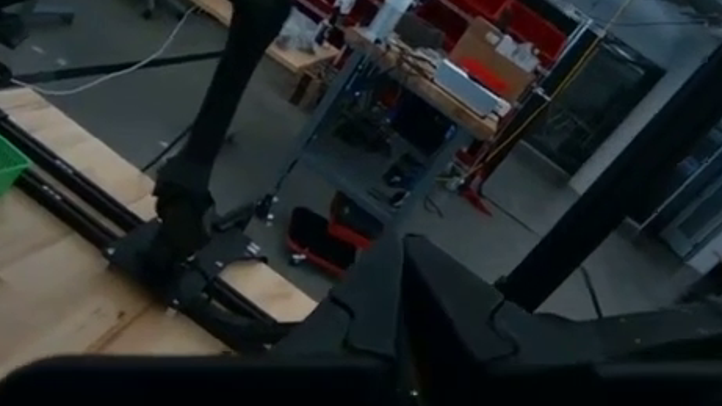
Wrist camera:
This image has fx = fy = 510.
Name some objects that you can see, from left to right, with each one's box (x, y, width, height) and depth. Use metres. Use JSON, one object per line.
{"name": "wooden table", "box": [345, 28, 155, 113], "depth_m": 2.127}
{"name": "cardboard box", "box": [449, 17, 87, 86], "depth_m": 2.655}
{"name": "red storage rack", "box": [501, 0, 66, 67], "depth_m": 3.773}

